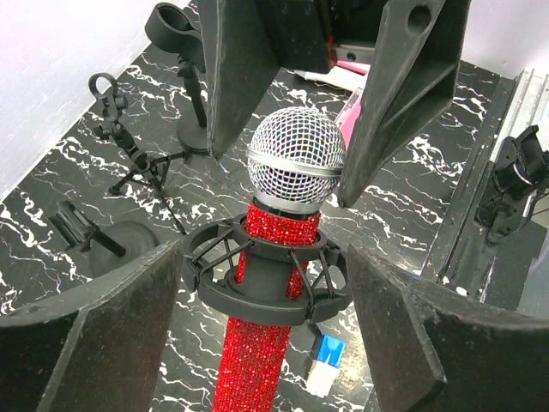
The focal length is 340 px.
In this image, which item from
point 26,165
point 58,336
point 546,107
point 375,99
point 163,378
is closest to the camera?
point 58,336

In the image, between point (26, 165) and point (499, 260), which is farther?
point (26, 165)

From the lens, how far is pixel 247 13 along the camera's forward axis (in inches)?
7.17

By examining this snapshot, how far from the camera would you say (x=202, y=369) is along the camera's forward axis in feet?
1.650

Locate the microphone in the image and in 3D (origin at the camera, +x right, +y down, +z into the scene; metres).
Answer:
[283, 225], at (0.008, 0.008, 0.171)

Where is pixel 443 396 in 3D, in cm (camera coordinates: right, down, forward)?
(3.8, 4.1, 7.2)

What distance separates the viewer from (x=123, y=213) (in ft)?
1.956

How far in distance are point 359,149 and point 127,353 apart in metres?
0.114

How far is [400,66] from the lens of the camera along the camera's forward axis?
0.127 meters

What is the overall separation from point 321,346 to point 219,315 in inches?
6.46

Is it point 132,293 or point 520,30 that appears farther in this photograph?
point 520,30

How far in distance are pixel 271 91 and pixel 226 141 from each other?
20.88 inches

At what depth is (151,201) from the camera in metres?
0.605

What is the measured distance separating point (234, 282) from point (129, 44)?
2.295 feet

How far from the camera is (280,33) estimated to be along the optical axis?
0.643ft

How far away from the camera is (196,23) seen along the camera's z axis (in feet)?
2.507

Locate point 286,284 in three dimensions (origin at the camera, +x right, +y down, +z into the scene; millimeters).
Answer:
(10, 41, 181)

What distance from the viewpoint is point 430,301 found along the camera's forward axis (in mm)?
81
